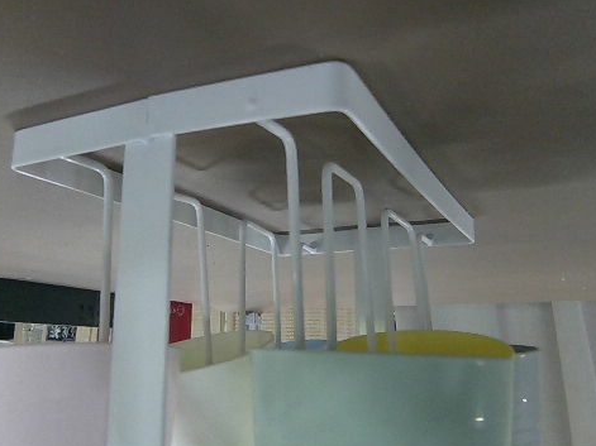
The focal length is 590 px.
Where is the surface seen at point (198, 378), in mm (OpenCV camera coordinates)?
(-41, 64, 243)

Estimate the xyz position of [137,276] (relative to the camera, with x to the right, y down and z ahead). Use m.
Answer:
(-0.048, 0.016, 0.173)

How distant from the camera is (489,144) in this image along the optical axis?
230mm

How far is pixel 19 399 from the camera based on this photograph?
17.5 cm

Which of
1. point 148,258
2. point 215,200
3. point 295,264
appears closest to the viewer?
point 148,258

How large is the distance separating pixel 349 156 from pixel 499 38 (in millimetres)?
96

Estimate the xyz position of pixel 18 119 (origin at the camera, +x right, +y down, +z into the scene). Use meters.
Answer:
(-0.098, -0.036, 0.200)

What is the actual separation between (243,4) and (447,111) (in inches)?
3.57

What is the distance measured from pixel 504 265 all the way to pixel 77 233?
1.229 ft

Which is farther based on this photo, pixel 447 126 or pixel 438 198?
pixel 438 198

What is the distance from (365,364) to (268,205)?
0.19m

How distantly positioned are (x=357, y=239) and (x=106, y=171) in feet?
0.63

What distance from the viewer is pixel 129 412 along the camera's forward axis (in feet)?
0.54

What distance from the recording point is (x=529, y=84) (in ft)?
0.58

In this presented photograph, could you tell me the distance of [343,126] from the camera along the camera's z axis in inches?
8.25

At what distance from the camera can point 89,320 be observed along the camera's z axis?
76.0 centimetres

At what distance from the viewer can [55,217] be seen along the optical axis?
0.35 meters

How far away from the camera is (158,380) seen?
16.4 cm

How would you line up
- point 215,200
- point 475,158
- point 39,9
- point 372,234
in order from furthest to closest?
point 372,234 > point 215,200 > point 475,158 > point 39,9

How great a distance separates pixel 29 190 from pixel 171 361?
0.14m

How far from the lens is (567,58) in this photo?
0.16m

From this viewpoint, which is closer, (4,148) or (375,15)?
(375,15)
